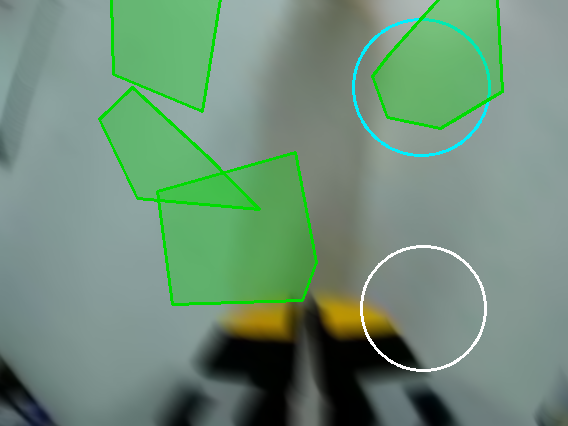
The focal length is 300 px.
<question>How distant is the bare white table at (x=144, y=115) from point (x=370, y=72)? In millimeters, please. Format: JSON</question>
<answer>{"answer_mm": 168}</answer>
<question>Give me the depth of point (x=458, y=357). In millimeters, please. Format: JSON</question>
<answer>{"answer_mm": 144}</answer>
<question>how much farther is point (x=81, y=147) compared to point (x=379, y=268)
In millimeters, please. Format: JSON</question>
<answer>{"answer_mm": 48}</answer>
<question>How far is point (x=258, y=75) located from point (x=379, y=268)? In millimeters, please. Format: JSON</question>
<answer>{"answer_mm": 147}</answer>
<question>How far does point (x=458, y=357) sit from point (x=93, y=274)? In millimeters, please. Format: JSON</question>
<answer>{"answer_mm": 251}</answer>
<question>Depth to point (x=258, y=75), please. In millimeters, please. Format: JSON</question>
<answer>{"answer_mm": 190}</answer>
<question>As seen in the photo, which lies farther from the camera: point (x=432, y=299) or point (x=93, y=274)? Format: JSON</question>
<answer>{"answer": "point (x=93, y=274)"}</answer>
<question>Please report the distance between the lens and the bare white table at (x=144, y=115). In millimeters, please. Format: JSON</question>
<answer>{"answer_mm": 200}</answer>
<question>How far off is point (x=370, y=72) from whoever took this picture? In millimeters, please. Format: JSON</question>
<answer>{"answer_mm": 178}</answer>
